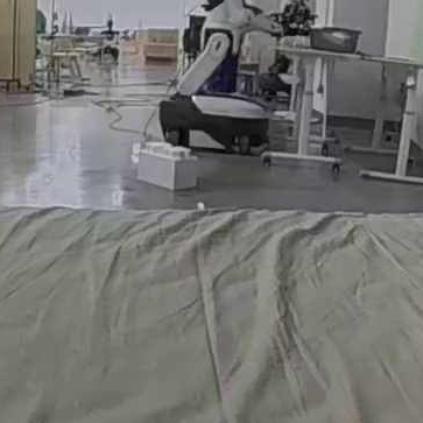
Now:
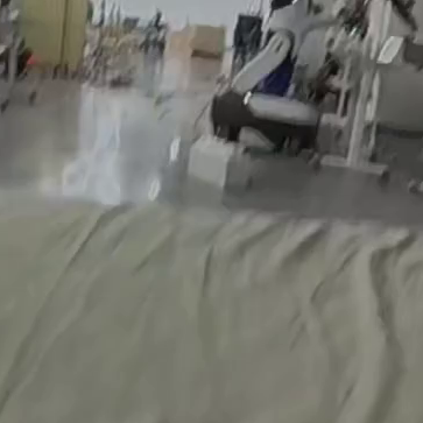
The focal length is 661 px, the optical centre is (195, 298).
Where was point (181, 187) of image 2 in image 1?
[136, 191]
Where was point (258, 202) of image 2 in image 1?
[207, 199]
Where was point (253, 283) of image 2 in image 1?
[158, 273]
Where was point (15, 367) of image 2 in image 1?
out of view
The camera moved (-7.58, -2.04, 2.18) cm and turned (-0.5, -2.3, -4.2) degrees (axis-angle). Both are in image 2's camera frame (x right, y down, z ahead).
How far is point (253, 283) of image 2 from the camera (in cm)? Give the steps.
Match in image 1: (158, 273)
Lens distortion: small
With the camera's turn undone = (158, 273) rotated by (0.5, 2.3, 4.2) degrees = (187, 266)
Shift in x = 187 - 253 = -66 px
Pixels from centre = 187 - 195 = -8 px
Depth = (focal length × move right - pixels from centre × move ahead) / shift = (661 × (-7.58) - (-8) × 2.18) / (-66) = (-5010.38 - (-17.44)) / (-66) = -4992.94 / (-66) = 75.7 cm
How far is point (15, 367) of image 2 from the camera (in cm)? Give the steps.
Match in image 1: out of view, so can't triangulate
Depth by eye ≈ 52.0 cm
